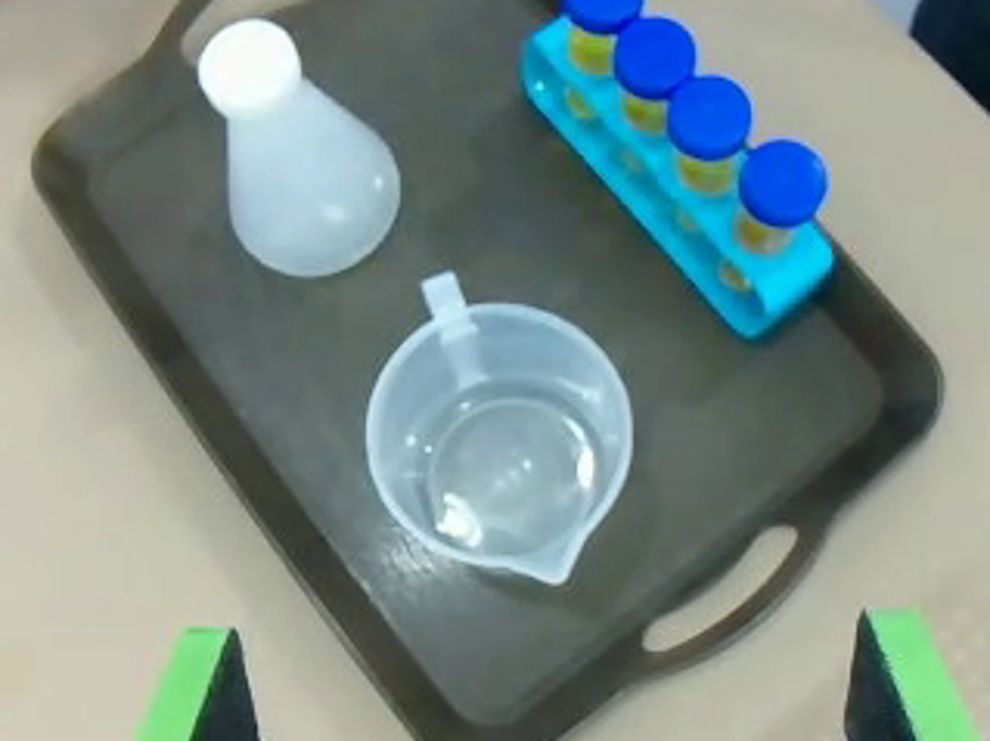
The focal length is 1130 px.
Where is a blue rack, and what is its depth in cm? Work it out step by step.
Location: (752, 289)
Endpoints: (534, 37), (799, 303)
Apparent span = sqrt((799 - 534)**2 + (303 - 37)**2) = 375 px
Actual span ~ 17.3 cm
Distance from the camera = focal length * actual span / apparent span = 1130 * 17.3 / 375 = 52.1 cm
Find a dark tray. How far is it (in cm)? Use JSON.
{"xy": [765, 435], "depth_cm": 51.2}
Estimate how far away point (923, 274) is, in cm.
53.8
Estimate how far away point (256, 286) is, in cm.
54.0
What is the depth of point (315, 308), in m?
0.54
